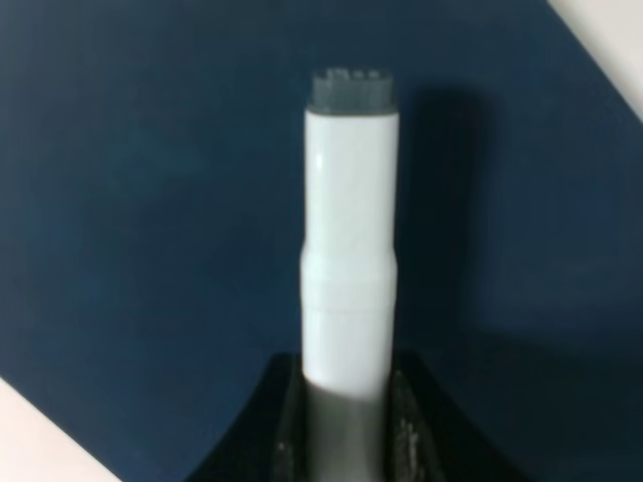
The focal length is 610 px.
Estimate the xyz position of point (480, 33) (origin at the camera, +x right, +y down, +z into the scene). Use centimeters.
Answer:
(3.0, -3.9, 11.6)

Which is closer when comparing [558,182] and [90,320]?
[558,182]

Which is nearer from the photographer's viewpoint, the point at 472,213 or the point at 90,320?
the point at 472,213

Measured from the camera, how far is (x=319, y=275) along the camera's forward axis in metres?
0.098

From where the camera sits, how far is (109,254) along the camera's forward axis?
0.463 feet

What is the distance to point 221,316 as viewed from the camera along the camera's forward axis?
0.470 ft

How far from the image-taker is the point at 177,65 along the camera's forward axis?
0.125 metres

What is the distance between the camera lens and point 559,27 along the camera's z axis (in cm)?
11.3

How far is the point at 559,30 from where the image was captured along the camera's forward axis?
0.372 feet

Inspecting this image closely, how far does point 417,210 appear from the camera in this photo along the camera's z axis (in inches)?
4.99

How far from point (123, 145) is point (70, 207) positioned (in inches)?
0.78

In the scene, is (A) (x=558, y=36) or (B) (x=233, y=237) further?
(B) (x=233, y=237)

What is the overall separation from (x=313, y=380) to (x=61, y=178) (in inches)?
2.94

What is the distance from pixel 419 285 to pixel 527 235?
25mm

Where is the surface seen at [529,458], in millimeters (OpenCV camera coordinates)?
(31, 33, 94)

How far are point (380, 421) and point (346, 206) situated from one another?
0.039m

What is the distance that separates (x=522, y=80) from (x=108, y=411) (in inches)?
4.92

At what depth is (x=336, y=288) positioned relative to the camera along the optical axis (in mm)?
97

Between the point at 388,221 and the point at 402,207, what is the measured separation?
0.031 metres

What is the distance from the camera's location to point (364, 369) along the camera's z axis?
0.101m

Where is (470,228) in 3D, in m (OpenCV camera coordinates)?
(0.031, -0.003, 0.127)
